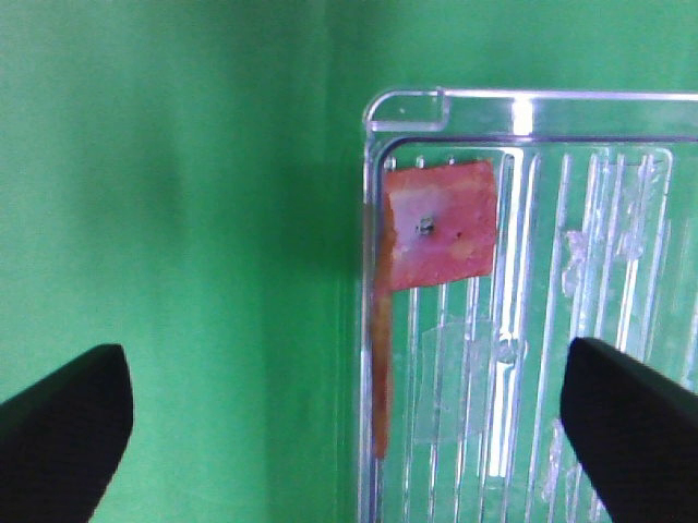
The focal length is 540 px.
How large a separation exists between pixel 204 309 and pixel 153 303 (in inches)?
0.66

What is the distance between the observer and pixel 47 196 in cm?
16.8

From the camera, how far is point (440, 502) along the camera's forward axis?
0.223 meters

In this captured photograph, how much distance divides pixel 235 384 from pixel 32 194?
0.299 ft

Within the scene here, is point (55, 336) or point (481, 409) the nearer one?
point (55, 336)

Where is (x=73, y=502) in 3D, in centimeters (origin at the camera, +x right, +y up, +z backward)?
(-4.9, -4.8, -9.7)

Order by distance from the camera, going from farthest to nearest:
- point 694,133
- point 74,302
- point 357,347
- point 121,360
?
point 357,347, point 74,302, point 694,133, point 121,360

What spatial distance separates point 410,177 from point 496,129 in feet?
0.145

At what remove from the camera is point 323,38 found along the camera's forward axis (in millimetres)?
172

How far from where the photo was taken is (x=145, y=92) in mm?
166

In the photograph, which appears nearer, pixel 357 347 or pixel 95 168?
pixel 95 168

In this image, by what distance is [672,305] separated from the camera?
22.2 cm

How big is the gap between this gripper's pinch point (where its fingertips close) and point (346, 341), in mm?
78

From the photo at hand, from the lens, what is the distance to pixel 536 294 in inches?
8.21

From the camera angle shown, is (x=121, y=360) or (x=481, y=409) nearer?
(x=121, y=360)

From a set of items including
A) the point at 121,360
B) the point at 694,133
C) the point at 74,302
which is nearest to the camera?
the point at 121,360

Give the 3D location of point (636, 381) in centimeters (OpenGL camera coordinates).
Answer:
(5.1, -2.6, -9.6)

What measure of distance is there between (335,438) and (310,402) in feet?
0.062

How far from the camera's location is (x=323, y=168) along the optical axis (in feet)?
0.596

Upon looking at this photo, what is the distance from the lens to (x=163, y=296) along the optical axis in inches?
7.16

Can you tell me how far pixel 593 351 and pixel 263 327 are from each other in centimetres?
11.4

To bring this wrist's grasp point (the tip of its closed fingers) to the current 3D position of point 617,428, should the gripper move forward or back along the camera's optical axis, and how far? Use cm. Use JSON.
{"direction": "back", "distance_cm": 2.0}

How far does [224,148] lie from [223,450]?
110 mm

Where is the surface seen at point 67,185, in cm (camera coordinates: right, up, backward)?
(-8.7, 1.6, -16.8)

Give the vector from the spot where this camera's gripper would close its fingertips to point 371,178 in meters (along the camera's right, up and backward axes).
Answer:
(0.007, 0.047, -0.021)

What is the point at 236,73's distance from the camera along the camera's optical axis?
170 mm

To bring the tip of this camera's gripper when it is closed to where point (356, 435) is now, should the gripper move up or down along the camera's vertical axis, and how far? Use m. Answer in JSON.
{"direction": "down", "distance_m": 0.044}
